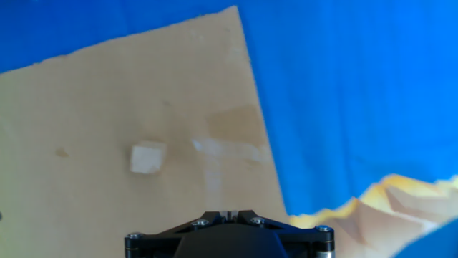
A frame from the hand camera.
Could you tell me whether the block would fit into a gap 2.3 inches wide? (yes/no)
yes
distance from camera to the block (inches)?
It's about 15.2 inches away.
